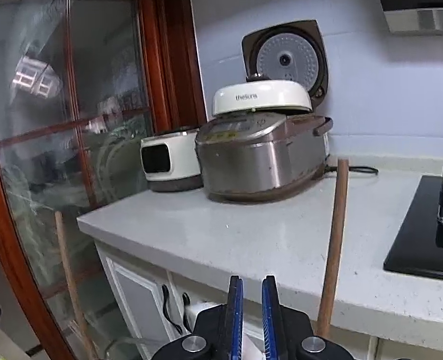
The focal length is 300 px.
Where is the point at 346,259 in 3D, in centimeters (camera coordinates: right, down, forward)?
(15.8, 9.9, 34.6)

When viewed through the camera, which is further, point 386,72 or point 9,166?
point 9,166

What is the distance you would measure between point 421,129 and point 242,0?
717 millimetres

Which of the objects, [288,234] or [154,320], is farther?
[154,320]

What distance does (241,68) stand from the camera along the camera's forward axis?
994 mm

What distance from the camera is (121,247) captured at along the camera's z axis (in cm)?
59.8

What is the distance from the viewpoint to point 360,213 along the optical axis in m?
0.477

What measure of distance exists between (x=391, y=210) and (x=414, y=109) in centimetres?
36.8

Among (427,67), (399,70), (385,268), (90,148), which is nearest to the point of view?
(385,268)

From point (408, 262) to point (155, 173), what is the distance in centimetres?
70.4

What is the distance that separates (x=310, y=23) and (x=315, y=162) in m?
0.389

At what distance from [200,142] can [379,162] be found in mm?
486

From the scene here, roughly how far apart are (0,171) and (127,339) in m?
0.722

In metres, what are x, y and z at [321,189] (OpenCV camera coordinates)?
(0.228, 0.019, 0.655)

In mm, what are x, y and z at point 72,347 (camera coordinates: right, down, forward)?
(-561, 583, 866)

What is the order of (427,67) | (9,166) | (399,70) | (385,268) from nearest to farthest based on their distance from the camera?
(385,268), (427,67), (399,70), (9,166)

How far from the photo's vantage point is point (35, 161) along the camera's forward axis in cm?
80.6

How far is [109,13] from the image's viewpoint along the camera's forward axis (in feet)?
3.136

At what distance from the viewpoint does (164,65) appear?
1127mm

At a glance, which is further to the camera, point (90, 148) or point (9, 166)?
point (90, 148)

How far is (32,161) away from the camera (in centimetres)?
80.0

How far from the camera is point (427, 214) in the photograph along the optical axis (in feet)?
1.323

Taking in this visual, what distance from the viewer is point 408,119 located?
0.669 meters
